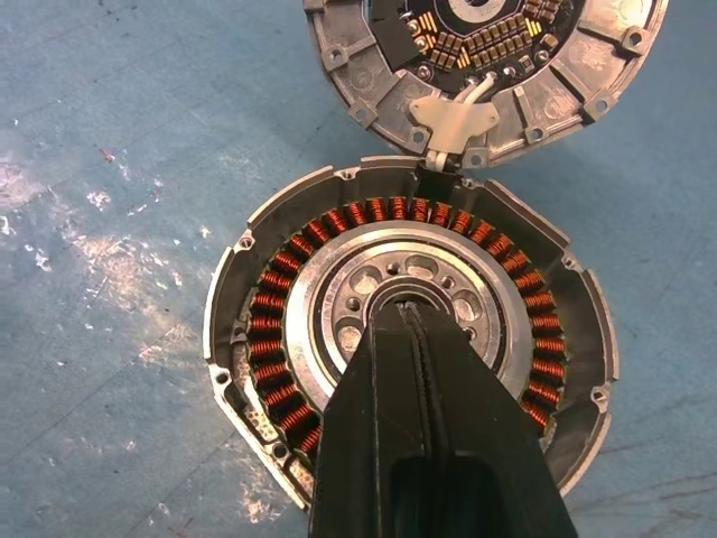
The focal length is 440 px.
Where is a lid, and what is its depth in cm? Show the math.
Location: (464, 83)
Opposite edges: (334, 85), (626, 85)
Span in the image = 626 - 334 = 292 px
Actual span ≈ 7.8 cm
Distance = focal length × actual span / span in the image = 440 × 7.8 / 292 = 11.8 cm
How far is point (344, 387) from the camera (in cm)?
7.0
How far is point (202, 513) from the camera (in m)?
0.112
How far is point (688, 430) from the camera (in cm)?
12.8
